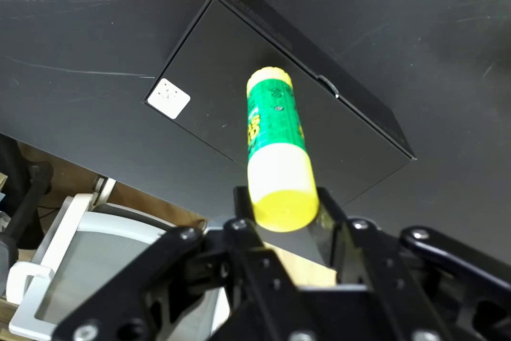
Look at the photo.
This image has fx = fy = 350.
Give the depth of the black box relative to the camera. About 10.1 inches from the camera.
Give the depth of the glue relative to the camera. About 7.3 inches from the camera.
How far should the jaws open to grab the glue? Best guess: 1.1 inches.
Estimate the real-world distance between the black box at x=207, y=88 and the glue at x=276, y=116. Roughly 3.4 inches.
